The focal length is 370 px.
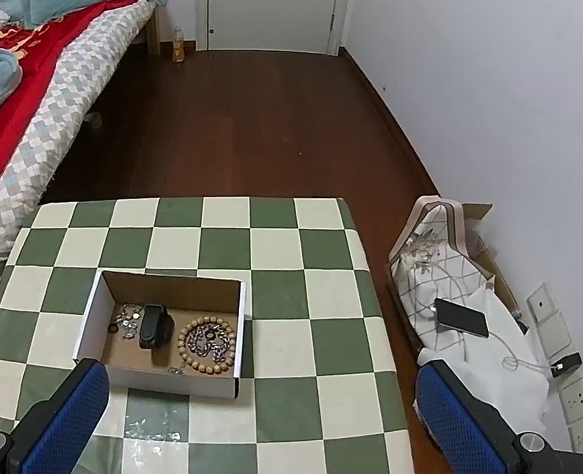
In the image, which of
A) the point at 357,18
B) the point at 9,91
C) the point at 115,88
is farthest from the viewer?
the point at 357,18

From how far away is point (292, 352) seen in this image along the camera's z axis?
17.88 inches

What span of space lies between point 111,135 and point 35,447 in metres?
1.66

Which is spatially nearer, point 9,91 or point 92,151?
point 9,91

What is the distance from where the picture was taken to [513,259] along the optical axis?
36.09 inches

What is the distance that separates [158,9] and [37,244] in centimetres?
205.1

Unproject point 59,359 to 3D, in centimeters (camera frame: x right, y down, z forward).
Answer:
(-29.9, 15.7, 39.2)

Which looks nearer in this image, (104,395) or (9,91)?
(104,395)

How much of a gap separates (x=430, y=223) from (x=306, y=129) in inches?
36.17

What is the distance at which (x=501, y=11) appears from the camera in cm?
82.9

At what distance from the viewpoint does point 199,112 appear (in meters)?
1.65

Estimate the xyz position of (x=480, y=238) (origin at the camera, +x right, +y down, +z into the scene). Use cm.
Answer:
(56.1, -0.1, 100.1)

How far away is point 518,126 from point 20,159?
1237mm

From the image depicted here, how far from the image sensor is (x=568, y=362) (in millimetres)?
622

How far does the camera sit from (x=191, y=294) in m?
0.45

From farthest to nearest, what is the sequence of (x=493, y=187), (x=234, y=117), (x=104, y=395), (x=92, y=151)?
(x=234, y=117)
(x=92, y=151)
(x=493, y=187)
(x=104, y=395)

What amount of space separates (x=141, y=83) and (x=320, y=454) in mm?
2016

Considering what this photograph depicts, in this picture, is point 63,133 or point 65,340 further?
point 63,133

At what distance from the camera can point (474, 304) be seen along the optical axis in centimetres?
86.0

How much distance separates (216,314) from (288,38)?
7.408 feet

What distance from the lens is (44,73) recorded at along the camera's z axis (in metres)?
0.82

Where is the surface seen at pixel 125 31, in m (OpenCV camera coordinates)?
(-0.654, -0.854, 1.237)

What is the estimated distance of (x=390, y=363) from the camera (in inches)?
18.16
